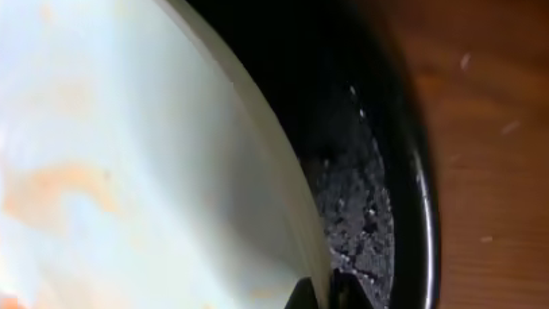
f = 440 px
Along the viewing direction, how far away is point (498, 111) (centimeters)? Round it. Estimated at 18 cm.
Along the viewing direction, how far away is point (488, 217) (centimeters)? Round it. Estimated at 19 cm.
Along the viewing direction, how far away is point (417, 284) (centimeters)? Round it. Estimated at 19 cm.
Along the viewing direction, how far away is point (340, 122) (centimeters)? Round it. Estimated at 18 cm.
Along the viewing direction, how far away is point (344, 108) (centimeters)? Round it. Estimated at 18 cm.
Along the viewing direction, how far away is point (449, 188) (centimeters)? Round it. Estimated at 19 cm.
